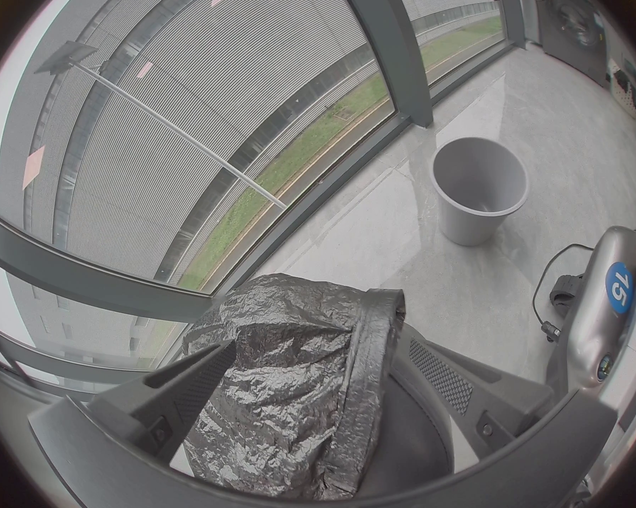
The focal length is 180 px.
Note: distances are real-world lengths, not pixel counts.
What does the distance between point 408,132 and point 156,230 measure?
1.10 meters

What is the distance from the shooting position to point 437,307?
1.523ft

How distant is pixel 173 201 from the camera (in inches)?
20.35

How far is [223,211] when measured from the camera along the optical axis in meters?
0.65

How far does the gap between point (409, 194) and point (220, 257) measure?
81.7 cm

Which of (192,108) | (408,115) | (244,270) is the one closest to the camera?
(192,108)

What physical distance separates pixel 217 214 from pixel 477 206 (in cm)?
88.8

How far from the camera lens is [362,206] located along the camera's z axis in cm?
68.7

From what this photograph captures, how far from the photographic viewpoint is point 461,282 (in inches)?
17.55

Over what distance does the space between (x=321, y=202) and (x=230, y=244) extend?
439 millimetres

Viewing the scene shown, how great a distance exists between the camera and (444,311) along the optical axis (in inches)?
17.71

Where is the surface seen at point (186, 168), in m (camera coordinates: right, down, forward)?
(-0.420, -0.270, 0.475)

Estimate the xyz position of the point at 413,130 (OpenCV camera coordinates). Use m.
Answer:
(0.424, -0.555, 0.665)

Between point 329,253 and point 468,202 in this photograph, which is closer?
point 468,202

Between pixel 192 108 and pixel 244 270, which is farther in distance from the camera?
pixel 244 270

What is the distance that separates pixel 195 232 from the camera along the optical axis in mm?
636

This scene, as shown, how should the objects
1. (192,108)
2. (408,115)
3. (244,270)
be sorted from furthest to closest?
(244,270) > (408,115) > (192,108)

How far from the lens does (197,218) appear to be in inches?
24.01

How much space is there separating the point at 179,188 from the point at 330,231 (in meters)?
0.57

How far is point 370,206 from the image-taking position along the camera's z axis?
67.0 cm

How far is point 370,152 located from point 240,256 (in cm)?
75.0

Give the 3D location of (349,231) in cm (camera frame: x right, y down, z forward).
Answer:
(11.8, -8.6, 68.9)

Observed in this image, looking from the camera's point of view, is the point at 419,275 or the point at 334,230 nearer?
the point at 419,275
